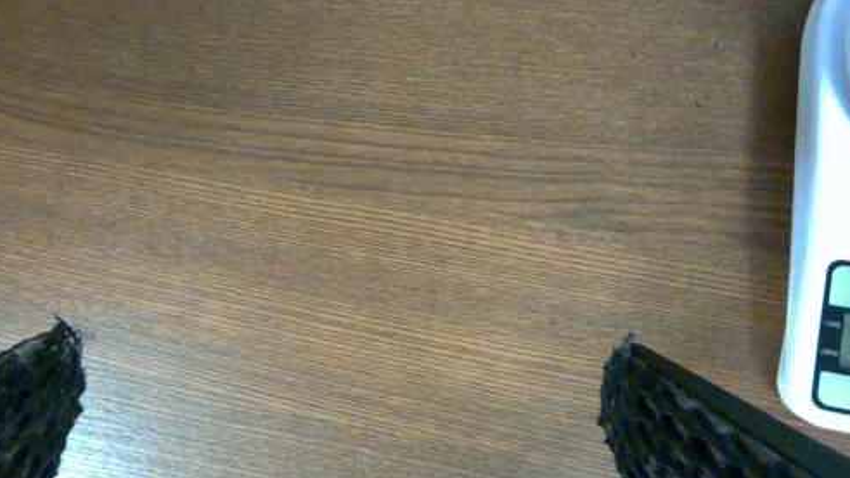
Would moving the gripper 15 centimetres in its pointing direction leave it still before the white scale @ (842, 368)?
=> No.
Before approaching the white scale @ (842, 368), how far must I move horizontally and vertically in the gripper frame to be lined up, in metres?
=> 0.181 metres right, then 0.084 metres down.
